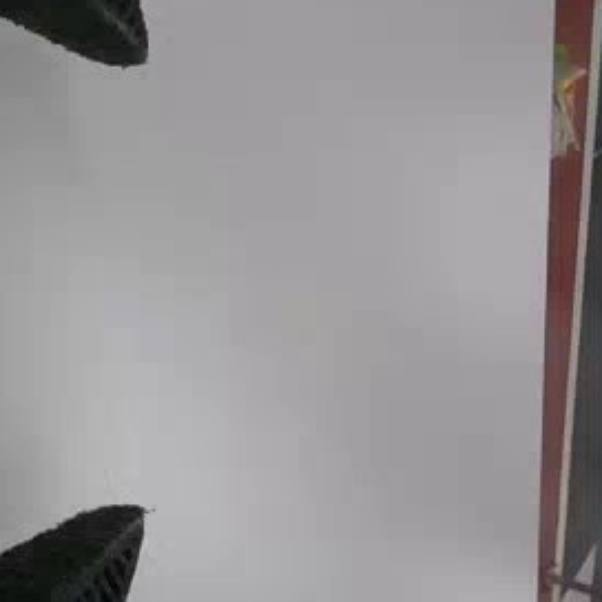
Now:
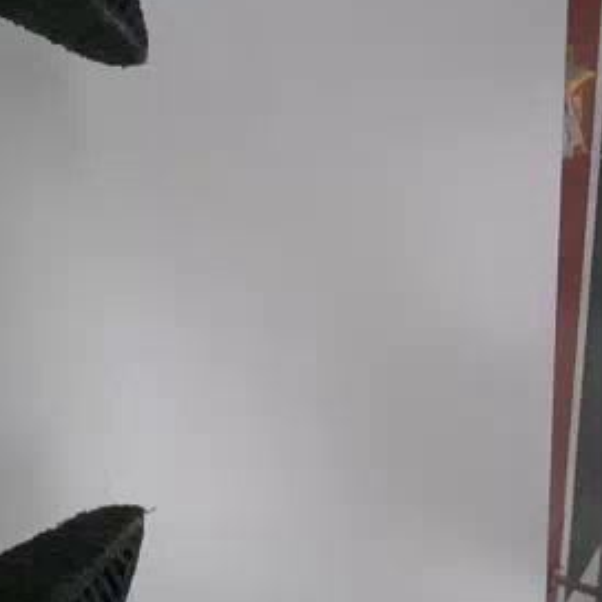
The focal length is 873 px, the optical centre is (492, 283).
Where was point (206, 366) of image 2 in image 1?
[192, 367]
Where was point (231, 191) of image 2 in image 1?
[215, 190]
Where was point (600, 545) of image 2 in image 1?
[595, 544]
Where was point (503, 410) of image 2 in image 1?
[495, 410]
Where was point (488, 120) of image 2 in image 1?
[477, 118]
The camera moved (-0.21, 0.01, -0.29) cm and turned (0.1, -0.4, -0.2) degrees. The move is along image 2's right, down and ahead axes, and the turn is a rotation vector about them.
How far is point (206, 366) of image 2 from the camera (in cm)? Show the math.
In image 1: (192, 367)
Lens distortion: small
Corrected for the turn = (192, 367) rotated by (-0.1, 0.4, 0.2) degrees = (198, 367)
Parallax in x = 198 - 206 = -8 px, too small to triangulate
Depth by eye ~ 29.7 cm
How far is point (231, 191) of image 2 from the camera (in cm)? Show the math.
In image 1: (215, 190)
Lens distortion: small
Corrected for the turn = (215, 190) rotated by (-0.1, 0.4, 0.2) degrees = (222, 191)
Parallax in x = 222 - 231 = -9 px, too small to triangulate
Depth by eye ~ 29.0 cm
